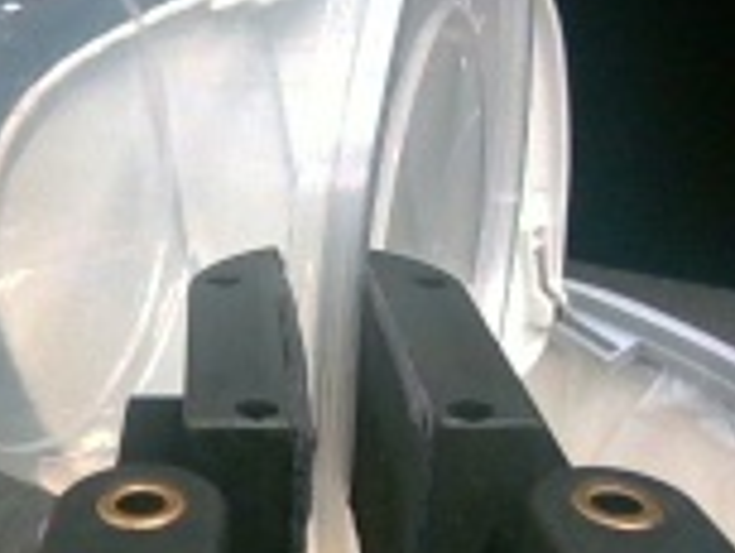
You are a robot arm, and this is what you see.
is the spot at (x=530, y=295) more distant from the lens than the spot at (x=708, y=310)
Answer:
No.
Tell me the distance between the camera and the spot at (x=578, y=406).
Answer:
About 335 millimeters.
Kindly provide the distance between the spot at (x=708, y=310) and the spot at (x=650, y=396).
Answer:
About 1261 millimeters.
If you measured straight from the spot at (x=708, y=271) to the spot at (x=530, y=295) with a ruler, what would you get?
Answer:
About 1215 millimeters.
the depth at the spot at (x=650, y=396)?
Answer:
About 320 millimeters.
